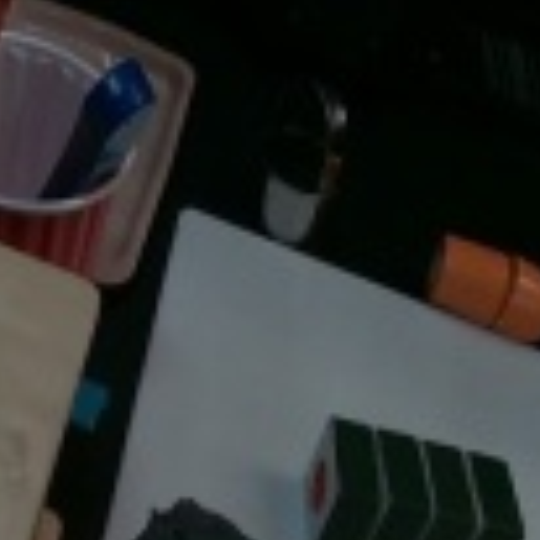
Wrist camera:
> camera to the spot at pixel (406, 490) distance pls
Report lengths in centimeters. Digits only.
38.2
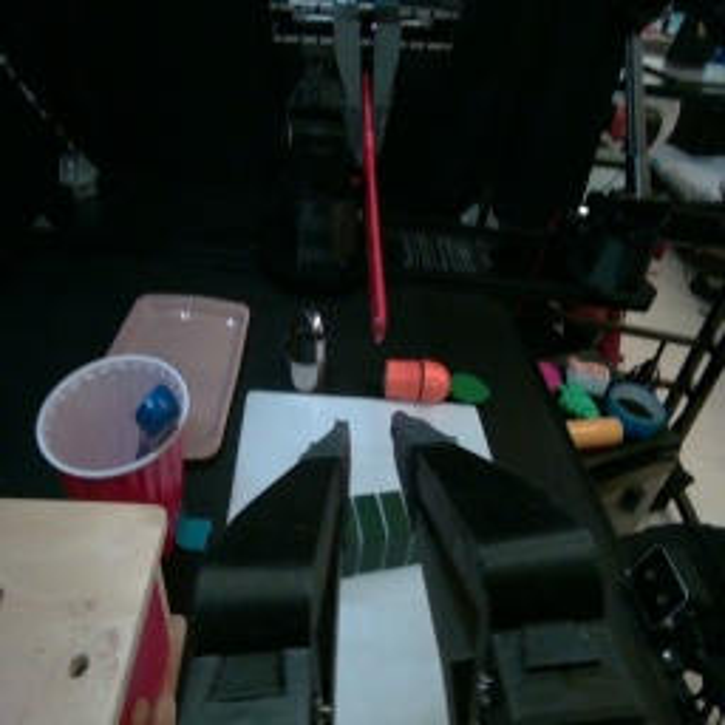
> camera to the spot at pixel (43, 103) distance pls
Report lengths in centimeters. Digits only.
74.5
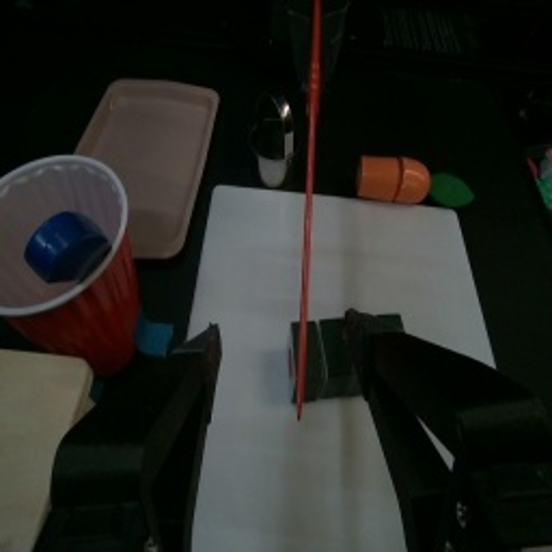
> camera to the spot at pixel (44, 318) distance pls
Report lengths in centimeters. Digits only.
21.0
